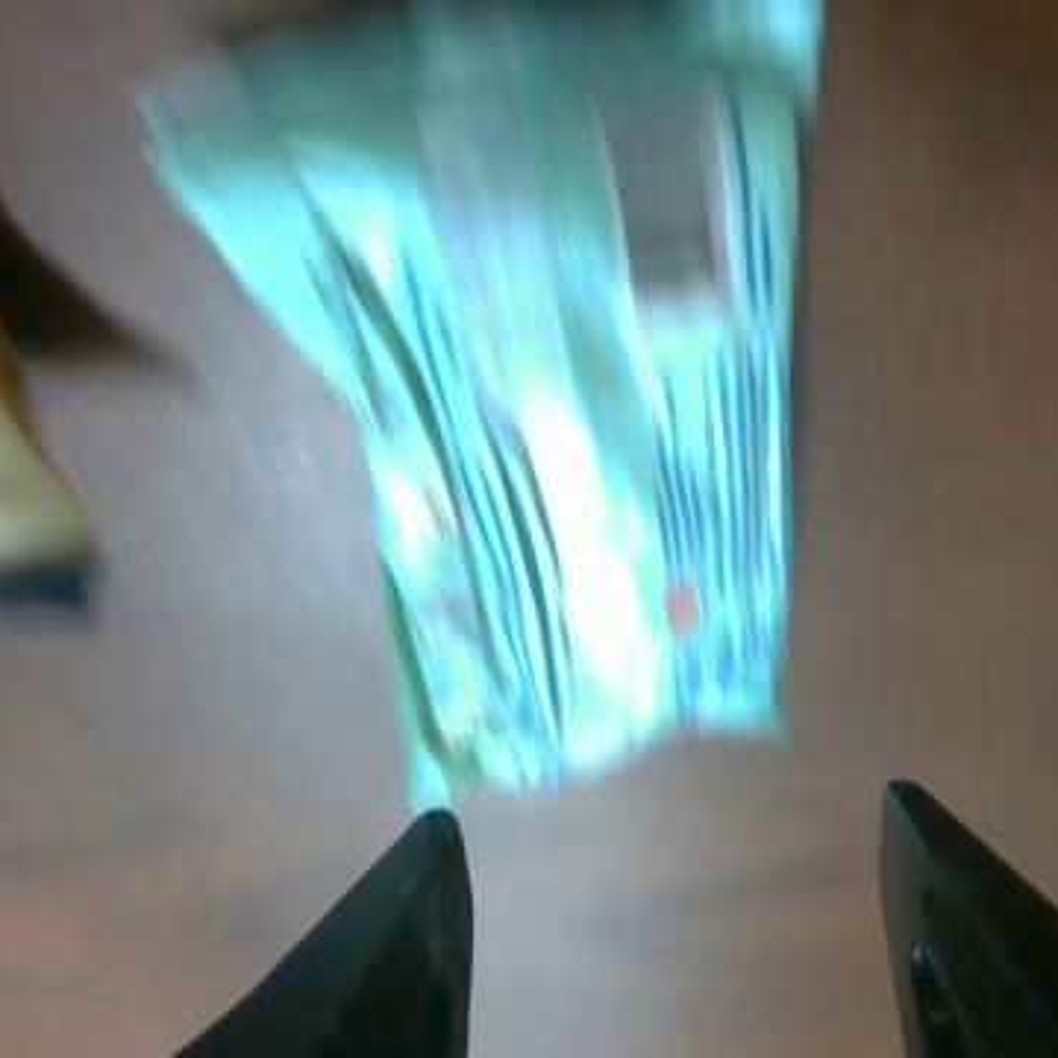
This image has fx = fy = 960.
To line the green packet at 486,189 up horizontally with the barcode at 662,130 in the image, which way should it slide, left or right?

Right

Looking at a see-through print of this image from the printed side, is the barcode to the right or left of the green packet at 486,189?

Right

